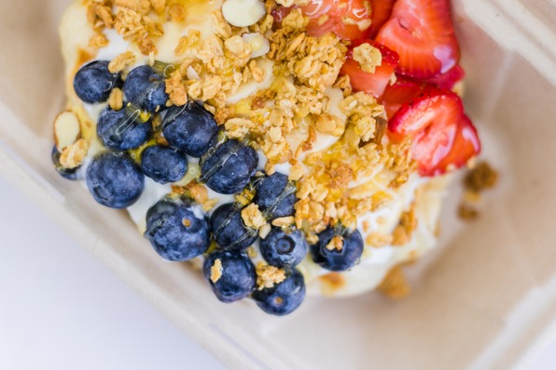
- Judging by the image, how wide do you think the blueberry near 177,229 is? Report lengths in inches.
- 0.6 inches
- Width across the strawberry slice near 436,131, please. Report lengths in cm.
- 2.1 centimetres
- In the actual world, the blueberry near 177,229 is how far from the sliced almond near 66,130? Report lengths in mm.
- 38 millimetres
